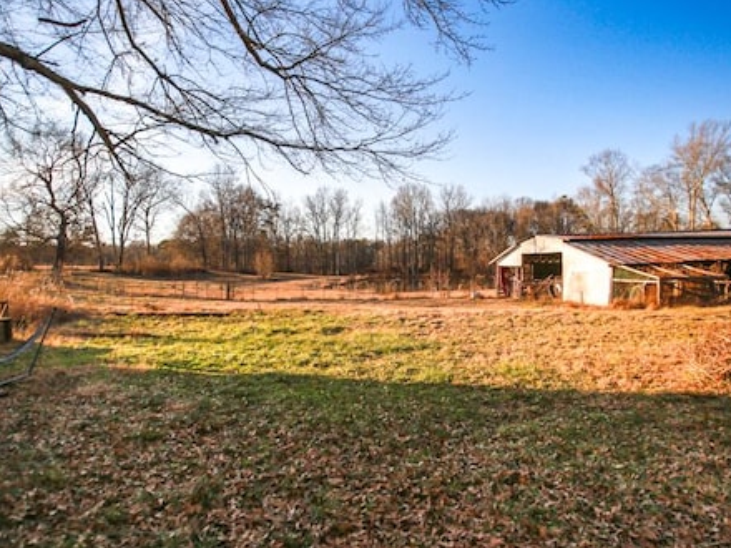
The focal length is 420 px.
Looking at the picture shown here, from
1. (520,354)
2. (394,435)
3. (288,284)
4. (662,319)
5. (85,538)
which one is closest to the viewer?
(85,538)

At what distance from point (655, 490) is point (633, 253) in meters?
18.7

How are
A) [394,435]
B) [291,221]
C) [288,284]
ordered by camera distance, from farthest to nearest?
[291,221], [288,284], [394,435]

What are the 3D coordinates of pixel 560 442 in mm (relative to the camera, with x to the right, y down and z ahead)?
(2029, 1755, 4392)

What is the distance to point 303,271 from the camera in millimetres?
50215

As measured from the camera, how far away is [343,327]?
11.9 metres

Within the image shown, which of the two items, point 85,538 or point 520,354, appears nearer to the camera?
point 85,538

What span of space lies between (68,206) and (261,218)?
292cm

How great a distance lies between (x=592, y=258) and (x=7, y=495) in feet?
68.8

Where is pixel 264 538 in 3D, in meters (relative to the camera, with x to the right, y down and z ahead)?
(-0.68, 1.79, 2.88)

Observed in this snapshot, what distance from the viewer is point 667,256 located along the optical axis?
18.5 m

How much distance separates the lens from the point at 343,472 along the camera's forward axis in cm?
379

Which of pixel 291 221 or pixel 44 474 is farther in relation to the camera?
pixel 291 221

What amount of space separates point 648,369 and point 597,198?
33.9 meters

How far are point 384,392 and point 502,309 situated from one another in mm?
12681

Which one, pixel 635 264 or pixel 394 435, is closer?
pixel 394 435

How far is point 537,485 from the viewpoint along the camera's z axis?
358 centimetres

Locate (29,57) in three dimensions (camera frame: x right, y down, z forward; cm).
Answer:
(-297, -191, 377)

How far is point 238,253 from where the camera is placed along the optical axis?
4703 cm

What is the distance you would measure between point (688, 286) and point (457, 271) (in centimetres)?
2538

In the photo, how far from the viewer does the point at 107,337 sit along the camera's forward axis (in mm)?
9986

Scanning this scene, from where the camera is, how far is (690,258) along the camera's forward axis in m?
18.0

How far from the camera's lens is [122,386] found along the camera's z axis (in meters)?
6.01
